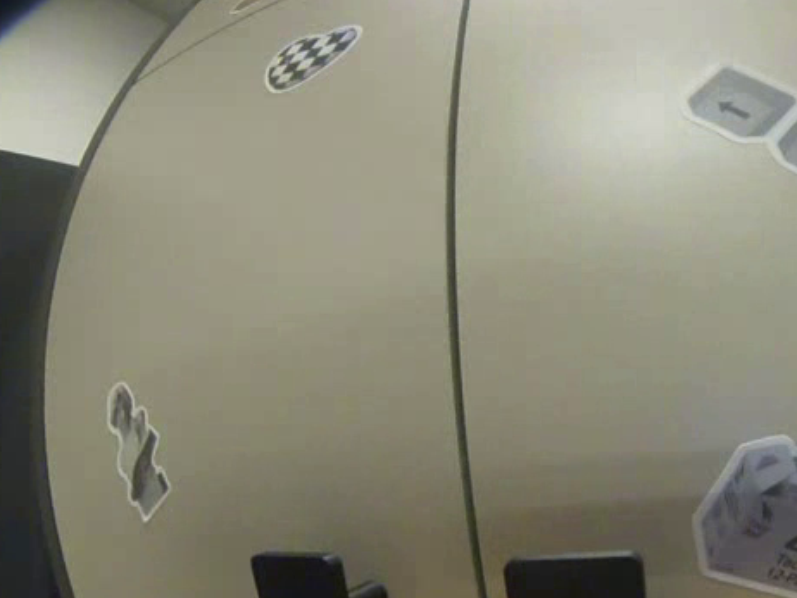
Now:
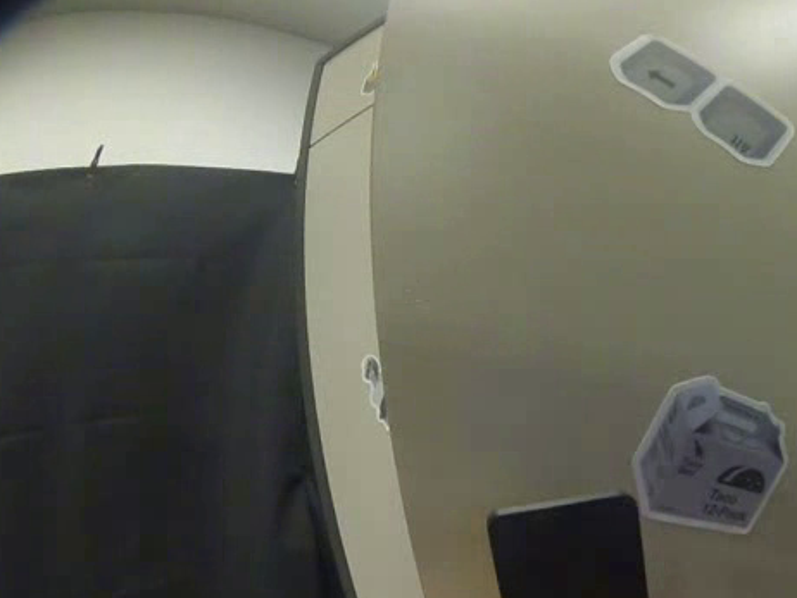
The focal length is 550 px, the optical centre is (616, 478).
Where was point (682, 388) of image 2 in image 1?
moved
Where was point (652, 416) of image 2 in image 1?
moved
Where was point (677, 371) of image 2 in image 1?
moved
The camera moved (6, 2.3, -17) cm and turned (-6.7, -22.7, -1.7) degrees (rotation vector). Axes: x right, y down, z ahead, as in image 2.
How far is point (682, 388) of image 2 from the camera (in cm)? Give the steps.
Match in image 1: it moved, so can't triangulate
Depth ≈ 15.0 cm
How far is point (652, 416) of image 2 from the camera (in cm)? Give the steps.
Match in image 1: it moved, so can't triangulate
Depth ≈ 14.9 cm
